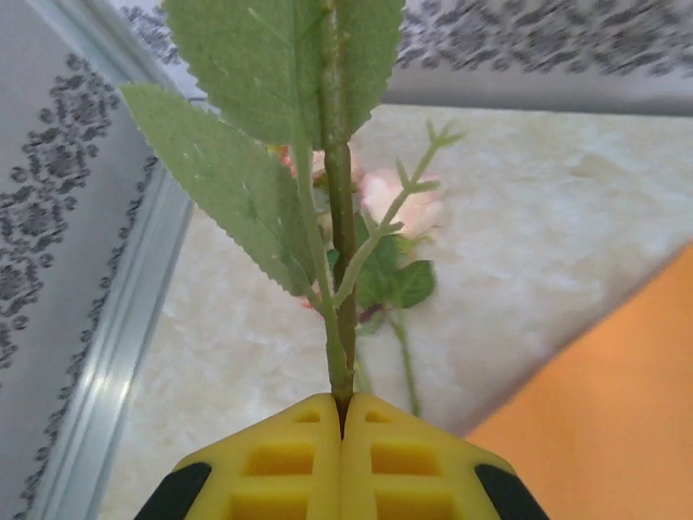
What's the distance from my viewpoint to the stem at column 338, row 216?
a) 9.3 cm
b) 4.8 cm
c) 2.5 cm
a
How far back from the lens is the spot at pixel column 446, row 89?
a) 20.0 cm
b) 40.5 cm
b
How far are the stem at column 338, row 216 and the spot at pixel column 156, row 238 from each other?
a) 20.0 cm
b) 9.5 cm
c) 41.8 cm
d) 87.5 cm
c
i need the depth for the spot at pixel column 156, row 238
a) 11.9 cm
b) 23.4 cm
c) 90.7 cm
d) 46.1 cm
d
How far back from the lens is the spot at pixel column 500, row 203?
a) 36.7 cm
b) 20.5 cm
a
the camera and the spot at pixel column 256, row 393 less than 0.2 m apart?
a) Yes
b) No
b
